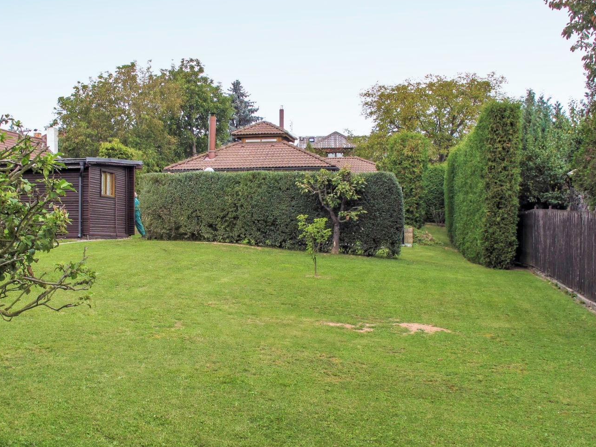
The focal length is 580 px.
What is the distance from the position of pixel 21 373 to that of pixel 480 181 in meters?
15.5

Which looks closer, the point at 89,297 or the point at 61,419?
the point at 89,297

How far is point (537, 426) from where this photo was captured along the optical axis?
5435 millimetres

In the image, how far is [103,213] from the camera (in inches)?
914

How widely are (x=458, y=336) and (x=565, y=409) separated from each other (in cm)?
293

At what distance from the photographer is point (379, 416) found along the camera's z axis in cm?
544

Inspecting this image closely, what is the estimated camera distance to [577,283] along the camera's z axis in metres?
13.5

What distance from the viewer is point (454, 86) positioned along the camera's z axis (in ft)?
172

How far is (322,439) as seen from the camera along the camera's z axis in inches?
189

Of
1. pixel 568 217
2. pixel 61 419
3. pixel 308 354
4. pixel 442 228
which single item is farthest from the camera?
pixel 442 228

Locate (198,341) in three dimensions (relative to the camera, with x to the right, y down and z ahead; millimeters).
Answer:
(-1322, 1557, 7608)

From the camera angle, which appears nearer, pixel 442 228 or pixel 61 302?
pixel 61 302

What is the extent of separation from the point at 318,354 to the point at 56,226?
15.8 ft

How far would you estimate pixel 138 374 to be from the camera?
608 cm

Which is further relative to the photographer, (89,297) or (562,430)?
(562,430)

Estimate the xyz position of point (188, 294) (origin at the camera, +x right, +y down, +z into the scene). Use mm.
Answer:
(-2043, 1332, 10704)

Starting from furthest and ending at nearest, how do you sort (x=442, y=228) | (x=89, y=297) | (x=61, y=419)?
1. (x=442, y=228)
2. (x=61, y=419)
3. (x=89, y=297)

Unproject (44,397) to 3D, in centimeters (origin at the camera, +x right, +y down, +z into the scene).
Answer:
(-237, 164, 523)

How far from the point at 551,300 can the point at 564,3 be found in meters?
12.0

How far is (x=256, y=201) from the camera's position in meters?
19.4

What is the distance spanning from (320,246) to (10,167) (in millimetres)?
16059

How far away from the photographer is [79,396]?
5341 mm

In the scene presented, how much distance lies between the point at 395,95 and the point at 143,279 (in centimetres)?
4561
